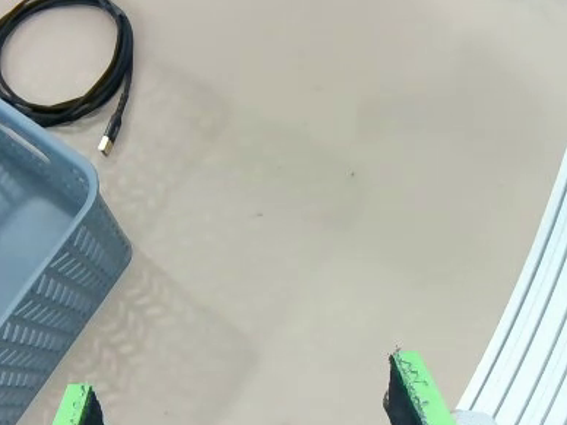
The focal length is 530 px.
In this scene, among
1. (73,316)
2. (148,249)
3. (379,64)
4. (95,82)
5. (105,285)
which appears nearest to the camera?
(73,316)

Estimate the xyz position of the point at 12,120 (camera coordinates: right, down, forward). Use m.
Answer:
(-0.173, -0.060, 0.305)

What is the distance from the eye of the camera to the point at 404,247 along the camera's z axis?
41.0 centimetres

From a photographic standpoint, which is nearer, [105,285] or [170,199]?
[105,285]

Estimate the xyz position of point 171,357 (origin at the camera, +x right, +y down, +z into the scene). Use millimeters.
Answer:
(-82, 108, 377)

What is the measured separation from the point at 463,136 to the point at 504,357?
0.251 m

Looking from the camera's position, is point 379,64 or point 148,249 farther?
point 379,64

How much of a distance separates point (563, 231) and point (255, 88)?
1.310ft

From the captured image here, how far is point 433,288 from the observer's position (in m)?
0.399

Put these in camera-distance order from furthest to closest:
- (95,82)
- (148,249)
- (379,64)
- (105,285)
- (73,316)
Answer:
(379,64) → (95,82) → (148,249) → (105,285) → (73,316)

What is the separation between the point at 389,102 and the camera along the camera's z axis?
0.452 metres

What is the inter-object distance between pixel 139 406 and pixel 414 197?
270mm

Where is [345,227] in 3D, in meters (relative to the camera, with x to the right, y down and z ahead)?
(0.049, 0.011, 0.413)

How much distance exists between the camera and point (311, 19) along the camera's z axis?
0.479m

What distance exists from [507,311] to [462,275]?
185mm

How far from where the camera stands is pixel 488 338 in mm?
387

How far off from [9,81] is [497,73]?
0.469 meters

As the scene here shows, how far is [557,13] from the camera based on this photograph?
0.497 m

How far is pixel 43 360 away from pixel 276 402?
0.568 feet

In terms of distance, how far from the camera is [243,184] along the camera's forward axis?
0.423 m

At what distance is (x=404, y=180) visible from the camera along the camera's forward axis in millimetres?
428

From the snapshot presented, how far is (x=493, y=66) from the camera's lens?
1.539ft

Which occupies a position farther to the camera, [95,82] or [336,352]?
[95,82]
